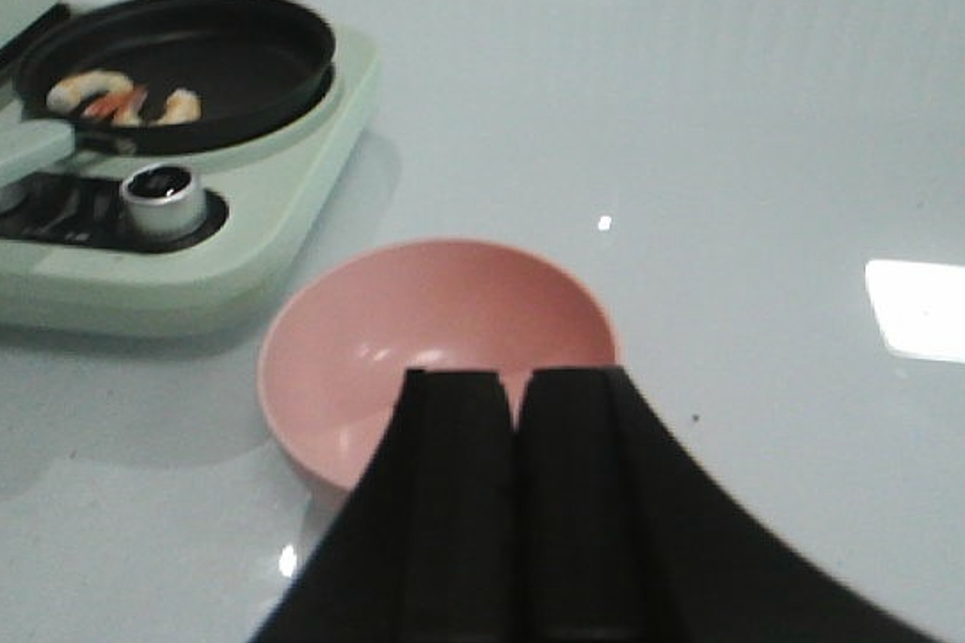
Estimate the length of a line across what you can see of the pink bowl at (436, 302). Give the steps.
True span ≈ 14.1 cm
Edges: (265, 412), (570, 276)
Span in the image = √((570 - 265)² + (412 - 276)²) = 334 px
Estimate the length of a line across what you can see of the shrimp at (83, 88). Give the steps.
True span ≈ 4.6 cm
Edges: (47, 102), (122, 74)
Span in the image = √((122 - 47)² + (102 - 74)²) = 80 px
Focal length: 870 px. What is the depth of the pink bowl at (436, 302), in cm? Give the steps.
Depth = focal length × true span / span in the image = 870 × 14.1 / 334 = 36.7 cm
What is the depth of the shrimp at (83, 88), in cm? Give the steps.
Depth = focal length × true span / span in the image = 870 × 4.6 / 80 = 50.0 cm
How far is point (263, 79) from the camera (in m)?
0.525
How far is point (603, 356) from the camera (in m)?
0.371
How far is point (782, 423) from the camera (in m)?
0.378
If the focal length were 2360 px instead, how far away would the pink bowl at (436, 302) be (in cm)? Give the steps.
Depth = focal length × true span / span in the image = 2360 × 14.1 / 334 = 99.6 cm
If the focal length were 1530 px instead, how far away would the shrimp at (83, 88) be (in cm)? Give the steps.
Depth = focal length × true span / span in the image = 1530 × 4.6 / 80 = 88.0 cm
